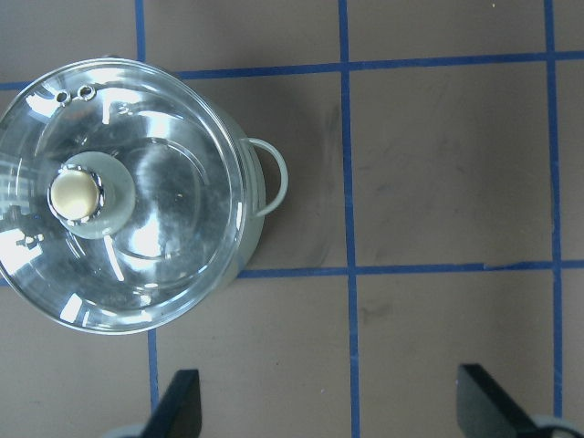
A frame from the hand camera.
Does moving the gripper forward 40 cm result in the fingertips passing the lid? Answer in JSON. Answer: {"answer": true}
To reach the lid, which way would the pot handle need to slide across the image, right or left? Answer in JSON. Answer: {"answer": "left"}
